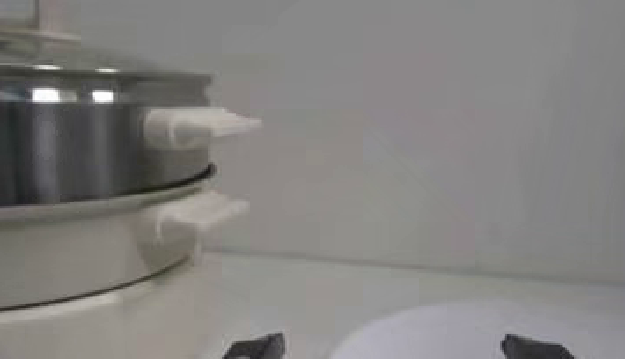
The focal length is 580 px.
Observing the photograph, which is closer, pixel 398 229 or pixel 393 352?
pixel 393 352

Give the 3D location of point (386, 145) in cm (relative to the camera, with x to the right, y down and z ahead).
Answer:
(8.9, -4.0, 68.3)

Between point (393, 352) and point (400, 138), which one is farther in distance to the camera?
point (400, 138)

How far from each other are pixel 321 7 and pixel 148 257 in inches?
15.99

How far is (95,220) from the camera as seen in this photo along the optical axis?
343mm

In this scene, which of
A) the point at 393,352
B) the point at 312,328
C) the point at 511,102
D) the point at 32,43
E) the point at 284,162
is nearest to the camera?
the point at 32,43

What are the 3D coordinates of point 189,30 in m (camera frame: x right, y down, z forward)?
(-0.145, -0.176, 0.716)

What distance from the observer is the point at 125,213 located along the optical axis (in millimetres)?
355

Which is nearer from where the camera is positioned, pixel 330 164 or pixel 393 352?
pixel 393 352

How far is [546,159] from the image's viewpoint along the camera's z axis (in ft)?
2.121

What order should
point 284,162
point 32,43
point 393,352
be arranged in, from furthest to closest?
point 284,162
point 393,352
point 32,43

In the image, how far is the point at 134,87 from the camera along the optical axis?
0.352 meters

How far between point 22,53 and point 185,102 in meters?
0.095

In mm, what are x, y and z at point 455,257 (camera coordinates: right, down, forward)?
(175, 96, 688)

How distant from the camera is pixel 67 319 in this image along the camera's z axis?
13.42 inches

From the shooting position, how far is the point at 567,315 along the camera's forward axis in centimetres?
52.0

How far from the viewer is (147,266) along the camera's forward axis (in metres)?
0.377

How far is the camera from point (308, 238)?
722mm

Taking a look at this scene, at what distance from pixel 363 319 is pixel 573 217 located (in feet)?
0.951

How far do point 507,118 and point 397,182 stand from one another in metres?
0.148

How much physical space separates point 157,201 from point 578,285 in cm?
50.9

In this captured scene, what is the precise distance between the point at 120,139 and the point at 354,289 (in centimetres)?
35.5

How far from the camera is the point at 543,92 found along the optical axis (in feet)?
2.084
